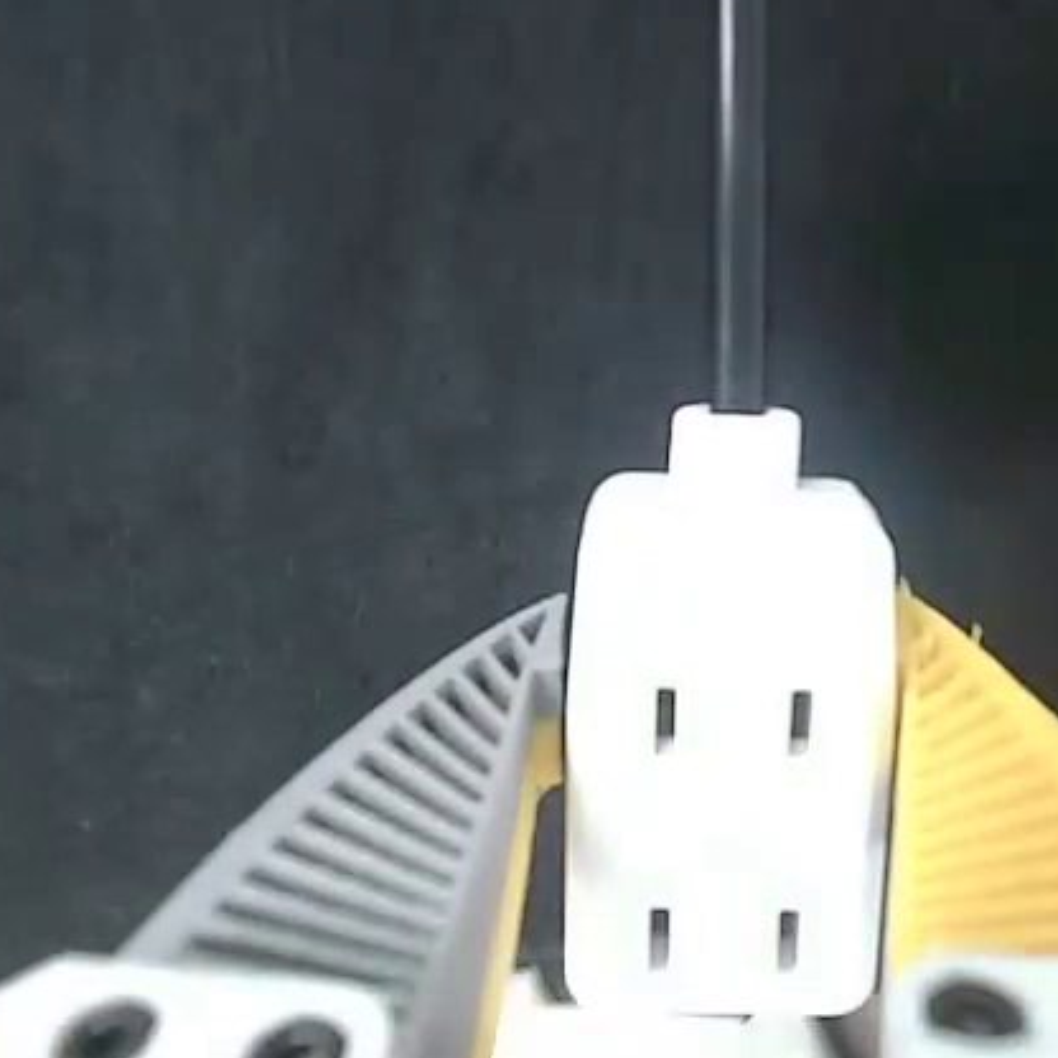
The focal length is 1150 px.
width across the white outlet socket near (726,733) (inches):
1.3
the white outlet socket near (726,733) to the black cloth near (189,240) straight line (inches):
5.0
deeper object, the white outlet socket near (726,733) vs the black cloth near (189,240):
black cloth
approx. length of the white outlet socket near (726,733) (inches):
2.5
